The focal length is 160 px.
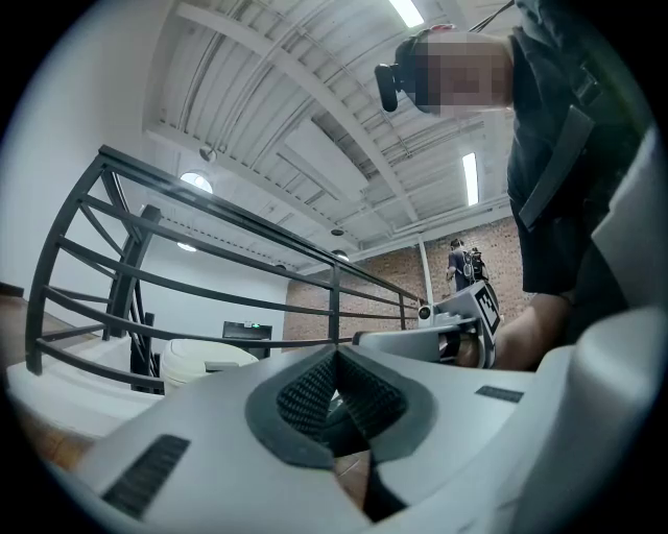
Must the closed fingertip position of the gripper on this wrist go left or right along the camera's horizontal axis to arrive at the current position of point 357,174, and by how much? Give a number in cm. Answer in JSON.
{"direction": "right", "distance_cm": 40.1}

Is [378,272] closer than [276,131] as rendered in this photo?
No

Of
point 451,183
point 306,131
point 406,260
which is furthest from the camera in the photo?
point 406,260

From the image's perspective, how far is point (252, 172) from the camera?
2.736 m

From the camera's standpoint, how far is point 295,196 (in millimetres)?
3504

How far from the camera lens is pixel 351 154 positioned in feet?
8.128

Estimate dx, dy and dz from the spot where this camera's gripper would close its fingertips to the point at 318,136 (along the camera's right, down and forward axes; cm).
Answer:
(-22.7, -192.7, 179.0)

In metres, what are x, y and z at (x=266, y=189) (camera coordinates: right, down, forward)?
(-1.421, -1.606, 2.991)

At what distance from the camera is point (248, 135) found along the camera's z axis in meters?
2.071

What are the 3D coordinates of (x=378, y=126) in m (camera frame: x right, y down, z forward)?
(0.709, -2.223, 1.989)

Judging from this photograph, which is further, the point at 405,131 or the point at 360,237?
the point at 360,237

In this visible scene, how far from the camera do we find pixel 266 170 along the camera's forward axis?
281.6 centimetres

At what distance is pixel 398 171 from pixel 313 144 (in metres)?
1.685

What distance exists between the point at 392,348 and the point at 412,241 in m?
4.350

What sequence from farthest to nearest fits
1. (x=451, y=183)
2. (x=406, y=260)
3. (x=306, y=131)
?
(x=406, y=260) → (x=451, y=183) → (x=306, y=131)

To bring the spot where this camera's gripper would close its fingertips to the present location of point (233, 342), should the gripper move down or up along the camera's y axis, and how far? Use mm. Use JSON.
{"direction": "down", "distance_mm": 301}

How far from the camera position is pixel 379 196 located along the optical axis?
10.814ft

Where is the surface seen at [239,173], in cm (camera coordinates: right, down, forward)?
(-184.7, -179.5, 255.6)

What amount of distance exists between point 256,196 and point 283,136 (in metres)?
1.700

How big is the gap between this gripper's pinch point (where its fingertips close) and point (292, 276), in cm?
85.1

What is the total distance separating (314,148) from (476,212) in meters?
3.678

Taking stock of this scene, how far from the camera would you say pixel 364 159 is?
2525 mm

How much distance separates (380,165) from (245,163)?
2598 millimetres

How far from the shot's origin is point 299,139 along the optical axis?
6.313 feet

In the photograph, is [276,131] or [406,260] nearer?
[276,131]

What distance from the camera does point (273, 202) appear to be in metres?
3.662

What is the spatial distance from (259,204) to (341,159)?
2.516 meters
